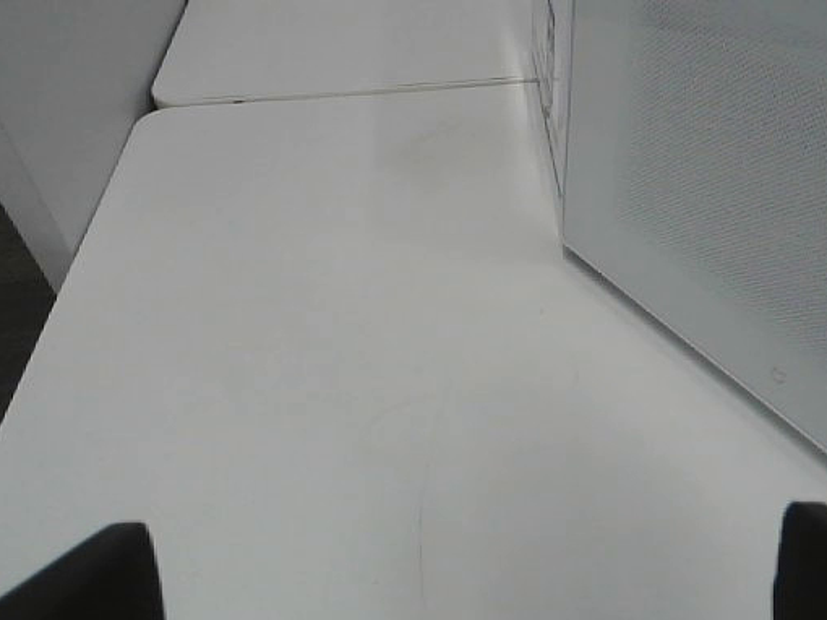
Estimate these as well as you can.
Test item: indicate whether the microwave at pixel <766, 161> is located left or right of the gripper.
For the microwave at pixel <766, 161>, it's right.
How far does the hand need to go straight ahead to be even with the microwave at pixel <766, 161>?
Around 0.252 m forward.
